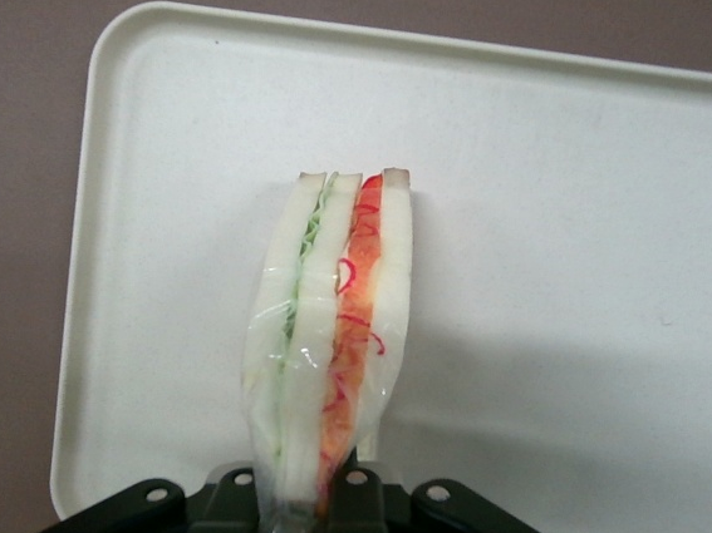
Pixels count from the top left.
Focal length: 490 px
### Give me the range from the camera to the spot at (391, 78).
22.5 centimetres.

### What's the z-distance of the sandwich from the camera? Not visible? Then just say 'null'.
12.3 centimetres.

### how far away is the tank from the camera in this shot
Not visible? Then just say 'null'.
null

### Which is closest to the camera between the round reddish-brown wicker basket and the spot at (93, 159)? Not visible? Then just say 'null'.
null

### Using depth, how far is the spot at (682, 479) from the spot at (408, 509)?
18.8 centimetres.

